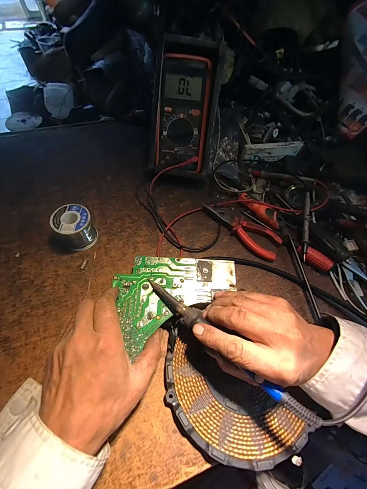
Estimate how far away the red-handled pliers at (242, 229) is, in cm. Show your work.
Edge pixels: (201, 207), (282, 243)
True size parallel to the image plane ≈ 15.3 cm
Apparent size = √((282 - 201)² + (243 - 207)²) = 89 px
Focal length ≈ 220 px
Depth = focal length · true size / apparent size = 220 · 15.3 / 89 = 37.8 cm
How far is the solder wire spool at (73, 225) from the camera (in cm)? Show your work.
Edge pixels: (63, 205), (85, 250)
True size parallel to the image plane ≈ 7.5 cm
Apparent size = √((85 - 63)² + (250 - 205)²) = 50 px
Depth = focal length · true size / apparent size = 220 · 7.5 / 50 = 33.0 cm
